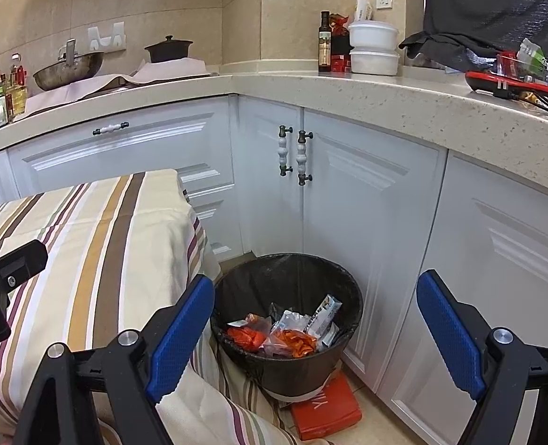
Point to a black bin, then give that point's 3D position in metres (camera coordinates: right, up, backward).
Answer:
(287, 360), at (0.014, -0.199, -0.382)

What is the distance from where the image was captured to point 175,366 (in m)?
0.079

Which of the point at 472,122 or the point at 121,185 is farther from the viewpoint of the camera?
the point at 121,185

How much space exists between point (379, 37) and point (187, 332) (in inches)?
38.94

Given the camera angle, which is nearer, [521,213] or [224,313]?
[521,213]

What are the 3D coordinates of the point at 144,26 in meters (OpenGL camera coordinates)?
(-0.649, 0.887, -1.031)

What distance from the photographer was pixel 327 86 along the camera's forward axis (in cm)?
42.3

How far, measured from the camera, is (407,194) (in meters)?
0.380

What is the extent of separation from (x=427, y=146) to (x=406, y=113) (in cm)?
5.4

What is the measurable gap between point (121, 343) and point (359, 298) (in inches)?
17.83

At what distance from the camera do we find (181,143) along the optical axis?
2.844 feet

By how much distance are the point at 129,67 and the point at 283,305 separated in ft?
4.064

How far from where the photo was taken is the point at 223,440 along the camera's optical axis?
20.6 centimetres

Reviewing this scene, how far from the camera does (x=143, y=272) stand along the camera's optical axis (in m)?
0.302

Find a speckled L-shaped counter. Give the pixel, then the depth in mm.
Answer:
(404,96), 295 mm

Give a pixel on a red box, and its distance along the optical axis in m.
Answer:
(324,408), 0.610 m

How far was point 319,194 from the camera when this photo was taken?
1.968 ft

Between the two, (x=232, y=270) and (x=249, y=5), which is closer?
(x=232, y=270)

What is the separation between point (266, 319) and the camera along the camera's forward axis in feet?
1.826

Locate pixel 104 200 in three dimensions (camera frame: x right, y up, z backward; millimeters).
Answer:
(-322, 35, -478)
